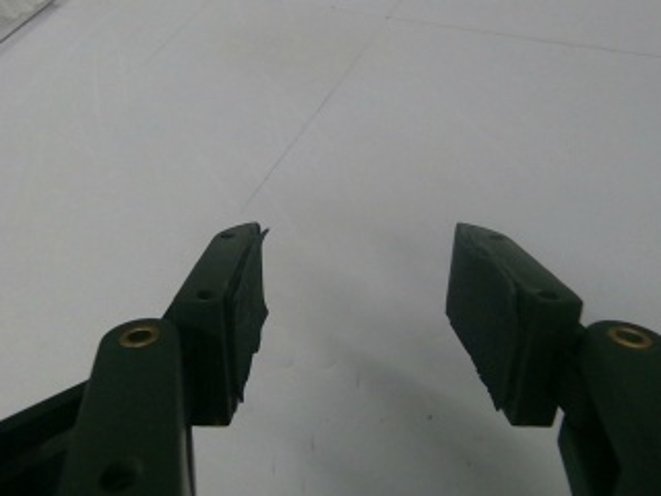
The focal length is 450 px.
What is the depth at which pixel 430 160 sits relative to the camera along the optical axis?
0.588ft

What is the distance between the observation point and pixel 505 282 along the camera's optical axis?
0.08m

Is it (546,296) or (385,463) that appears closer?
(546,296)

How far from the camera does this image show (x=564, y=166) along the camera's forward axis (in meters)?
0.17

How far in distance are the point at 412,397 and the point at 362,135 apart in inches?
4.36

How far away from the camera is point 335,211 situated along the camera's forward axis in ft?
0.57

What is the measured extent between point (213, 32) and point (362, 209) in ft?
0.53

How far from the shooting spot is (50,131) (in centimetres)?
23.7

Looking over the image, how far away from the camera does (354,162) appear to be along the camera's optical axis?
7.33 inches

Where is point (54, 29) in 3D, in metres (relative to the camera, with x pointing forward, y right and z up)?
(0.296, -0.185, 0.147)

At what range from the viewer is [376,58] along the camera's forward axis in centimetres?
21.8

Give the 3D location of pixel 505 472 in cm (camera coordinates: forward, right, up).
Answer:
(12.0, 4.6, -6.0)

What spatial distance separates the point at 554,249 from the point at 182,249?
0.14 m

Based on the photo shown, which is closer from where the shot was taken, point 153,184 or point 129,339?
point 129,339

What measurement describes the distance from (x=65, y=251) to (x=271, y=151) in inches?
3.88

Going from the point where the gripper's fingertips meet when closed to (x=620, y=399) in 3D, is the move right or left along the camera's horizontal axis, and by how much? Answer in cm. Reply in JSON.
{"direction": "right", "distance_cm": 3.1}

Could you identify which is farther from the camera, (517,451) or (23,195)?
(23,195)

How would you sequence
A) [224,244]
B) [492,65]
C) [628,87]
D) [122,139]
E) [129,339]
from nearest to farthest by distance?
[129,339], [224,244], [628,87], [492,65], [122,139]

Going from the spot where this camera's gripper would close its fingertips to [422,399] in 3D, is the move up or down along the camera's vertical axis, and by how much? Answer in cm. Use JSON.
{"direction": "down", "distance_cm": 3.8}

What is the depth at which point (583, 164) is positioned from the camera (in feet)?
0.55

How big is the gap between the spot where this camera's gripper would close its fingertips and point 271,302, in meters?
0.06

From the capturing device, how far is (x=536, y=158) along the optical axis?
0.562ft

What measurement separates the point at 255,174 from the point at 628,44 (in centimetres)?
17.0

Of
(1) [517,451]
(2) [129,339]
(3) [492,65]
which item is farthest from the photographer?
(3) [492,65]

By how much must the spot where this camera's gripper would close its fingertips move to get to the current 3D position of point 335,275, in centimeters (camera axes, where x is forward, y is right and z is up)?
(4.8, -0.5, -0.3)

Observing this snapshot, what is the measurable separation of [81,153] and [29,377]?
0.373ft

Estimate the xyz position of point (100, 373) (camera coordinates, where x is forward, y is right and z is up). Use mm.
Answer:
(61, -32, -17)
